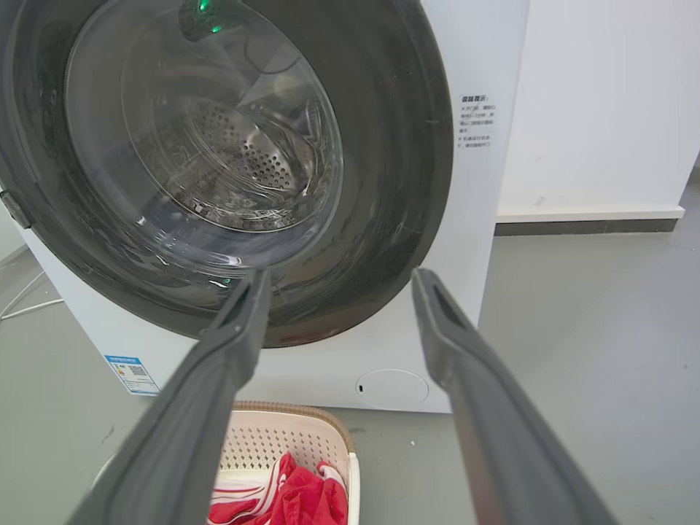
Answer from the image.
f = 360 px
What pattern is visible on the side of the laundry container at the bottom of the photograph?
Rows of small holes
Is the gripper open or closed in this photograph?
Open
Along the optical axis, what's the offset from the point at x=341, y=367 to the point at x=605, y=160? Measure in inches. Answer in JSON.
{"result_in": 14.8}
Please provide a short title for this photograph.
Gripper Before a Washing Machine
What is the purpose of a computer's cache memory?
Cache memory stores frequently used data so that the processor can access it quickly.
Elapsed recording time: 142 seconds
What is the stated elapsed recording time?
142 seconds
